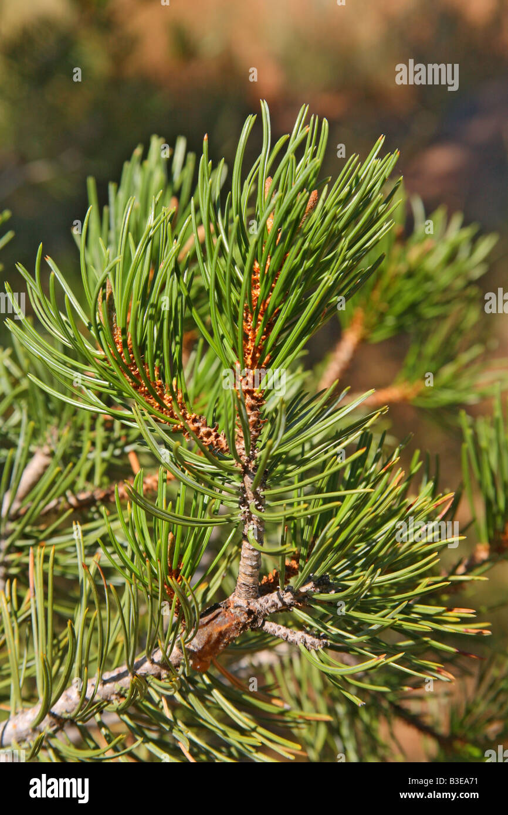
### Let me know the length of the pine twig at (294, 635).
1.9 centimeters

### How far should the jaws open to grab the pine twig at (294, 635)?
0.4 centimeters

### Compute the depth of the pine twig at (294, 635) in camera coordinates.
22.0 centimeters

### From the woody stem at (256, 531), how far is the pine twig at (294, 635)?
3.5 centimeters

